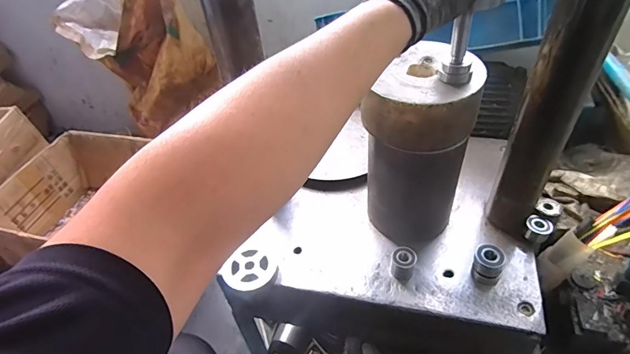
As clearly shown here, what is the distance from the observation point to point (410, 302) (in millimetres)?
537

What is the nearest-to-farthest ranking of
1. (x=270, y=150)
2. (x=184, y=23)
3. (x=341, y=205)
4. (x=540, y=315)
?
(x=270, y=150), (x=540, y=315), (x=341, y=205), (x=184, y=23)

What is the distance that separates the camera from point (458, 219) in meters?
0.637

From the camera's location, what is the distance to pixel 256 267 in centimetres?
57.5

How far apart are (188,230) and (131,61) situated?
1.124 meters

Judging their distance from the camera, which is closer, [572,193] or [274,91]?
[274,91]

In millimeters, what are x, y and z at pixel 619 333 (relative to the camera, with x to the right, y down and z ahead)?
(444, 228, 573)

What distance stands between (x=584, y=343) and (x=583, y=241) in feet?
0.504

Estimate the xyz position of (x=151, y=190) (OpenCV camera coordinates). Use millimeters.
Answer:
(-90, 7, 217)

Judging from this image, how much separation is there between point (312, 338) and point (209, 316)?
28.9 cm

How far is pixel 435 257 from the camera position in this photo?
58.9 centimetres

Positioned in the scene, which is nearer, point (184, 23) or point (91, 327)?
point (91, 327)

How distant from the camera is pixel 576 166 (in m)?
0.870

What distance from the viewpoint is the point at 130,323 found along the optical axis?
0.632 feet

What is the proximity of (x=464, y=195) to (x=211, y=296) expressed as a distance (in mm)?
721

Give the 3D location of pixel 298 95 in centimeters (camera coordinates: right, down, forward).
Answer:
(-1.1, -5.5, 26.4)

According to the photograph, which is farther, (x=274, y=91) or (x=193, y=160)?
(x=274, y=91)

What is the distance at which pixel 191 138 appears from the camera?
231mm

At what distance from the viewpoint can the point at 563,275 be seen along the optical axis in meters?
0.616

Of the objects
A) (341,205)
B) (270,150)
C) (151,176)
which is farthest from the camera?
(341,205)

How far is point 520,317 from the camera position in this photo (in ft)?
1.680

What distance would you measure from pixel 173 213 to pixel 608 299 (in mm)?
675

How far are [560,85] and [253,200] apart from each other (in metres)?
0.384
